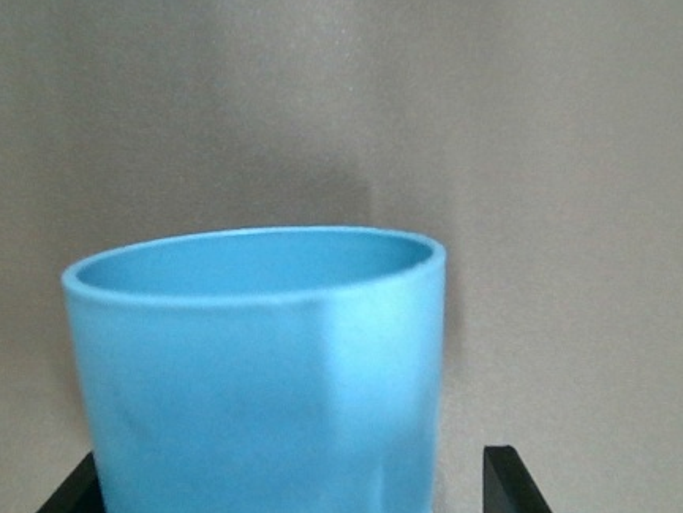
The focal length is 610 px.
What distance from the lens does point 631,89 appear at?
172mm

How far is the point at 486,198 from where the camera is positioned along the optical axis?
17.0 cm

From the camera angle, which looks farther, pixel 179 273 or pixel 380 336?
pixel 179 273

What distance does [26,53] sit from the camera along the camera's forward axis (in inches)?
6.01

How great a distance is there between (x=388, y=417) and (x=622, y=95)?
0.386 feet

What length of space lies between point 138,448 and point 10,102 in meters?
0.098

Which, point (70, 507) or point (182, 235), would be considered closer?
point (70, 507)

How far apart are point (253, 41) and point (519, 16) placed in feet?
0.240

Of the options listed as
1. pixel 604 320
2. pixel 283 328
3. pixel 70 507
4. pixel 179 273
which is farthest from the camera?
pixel 604 320

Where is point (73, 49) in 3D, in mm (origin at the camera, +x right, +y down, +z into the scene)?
(-68, -53, 154)

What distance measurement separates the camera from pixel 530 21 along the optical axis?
16.7 centimetres

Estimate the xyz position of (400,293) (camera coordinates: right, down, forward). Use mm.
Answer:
(12, 7, 119)

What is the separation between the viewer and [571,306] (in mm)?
176

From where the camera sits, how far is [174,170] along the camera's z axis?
0.528 feet

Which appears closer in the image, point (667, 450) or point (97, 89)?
point (97, 89)

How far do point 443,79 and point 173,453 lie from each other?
116 mm

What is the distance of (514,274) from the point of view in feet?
0.568

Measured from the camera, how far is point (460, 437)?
0.176 m

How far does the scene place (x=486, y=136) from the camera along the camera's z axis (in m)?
0.169

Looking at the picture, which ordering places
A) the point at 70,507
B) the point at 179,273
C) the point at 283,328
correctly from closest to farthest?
the point at 283,328 → the point at 70,507 → the point at 179,273

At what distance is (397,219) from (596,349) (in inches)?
2.78

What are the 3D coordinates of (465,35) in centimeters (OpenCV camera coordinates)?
(3.4, -6.0, 16.5)

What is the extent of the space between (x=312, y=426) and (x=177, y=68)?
100 millimetres
